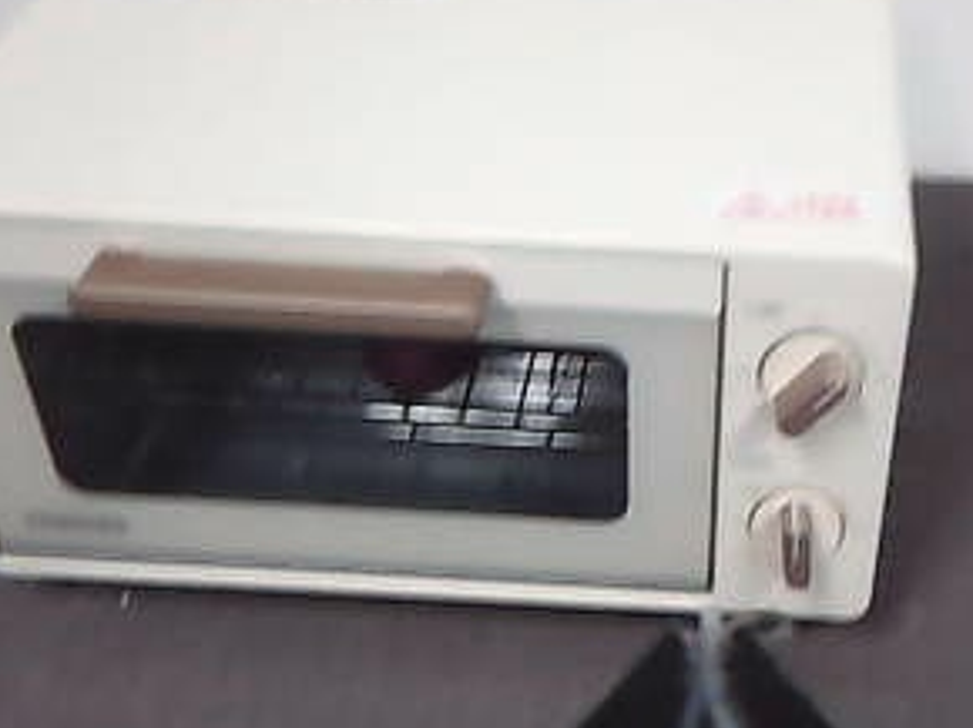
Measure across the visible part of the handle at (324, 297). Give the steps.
Actual size ~ 13.3 cm
Opposite edges: (75, 283), (484, 306)
Apparent size = sqrt((484 - 75)**2 + (306 - 283)**2) = 410 px
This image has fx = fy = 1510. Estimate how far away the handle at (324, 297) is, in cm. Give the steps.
Distance from the camera = focal length * actual size / apparent size = 1510 * 13.3 / 410 = 49.0 cm
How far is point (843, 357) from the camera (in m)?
0.53
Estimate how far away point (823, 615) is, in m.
0.62
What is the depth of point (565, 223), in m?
0.51
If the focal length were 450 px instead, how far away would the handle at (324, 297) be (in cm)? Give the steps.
Distance from the camera = focal length * actual size / apparent size = 450 * 13.3 / 410 = 14.6 cm
